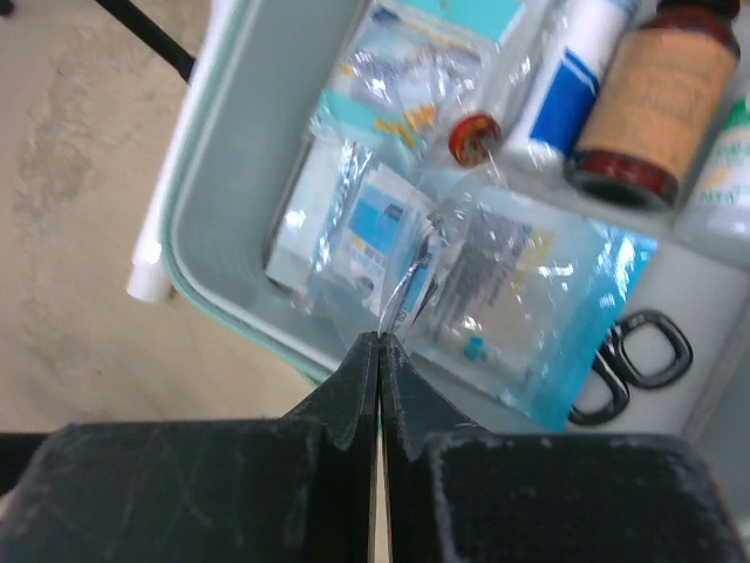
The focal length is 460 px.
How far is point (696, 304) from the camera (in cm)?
19.2
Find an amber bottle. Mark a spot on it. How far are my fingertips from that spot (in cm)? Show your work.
Where the fingertips would meet: pixel (379, 344), depth ≈ 14.9 cm
Amber bottle: pixel (673, 67), depth ≈ 16.8 cm
Ahead = object depth − fingertip depth = 16.8 − 14.9 = 1.9 cm
Right of the fingertips ≈ 10.8 cm
Down from the fingertips ≈ -10.0 cm
Straight-line distance = √(ahead² + right² + down²) = √(1.9² + 10.8² + (-10.0)²) = 14.8 cm
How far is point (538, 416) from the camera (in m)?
0.20
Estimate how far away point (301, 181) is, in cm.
25.0
